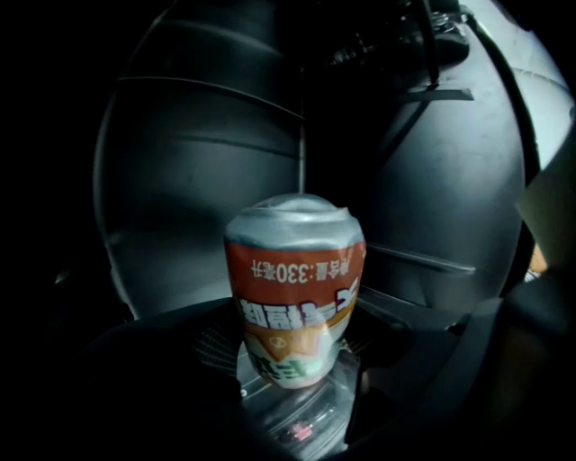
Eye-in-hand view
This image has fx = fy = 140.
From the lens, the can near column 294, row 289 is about 4.7 cm away.
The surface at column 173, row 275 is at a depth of 11.7 cm.
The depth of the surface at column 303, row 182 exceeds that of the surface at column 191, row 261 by 8.2 cm.
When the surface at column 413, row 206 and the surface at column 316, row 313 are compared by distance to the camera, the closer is the surface at column 316, row 313.
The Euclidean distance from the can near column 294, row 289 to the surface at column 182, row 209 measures 13.7 cm.
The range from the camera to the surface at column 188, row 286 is 12.9 cm.
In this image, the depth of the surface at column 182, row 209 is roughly 11.6 cm.
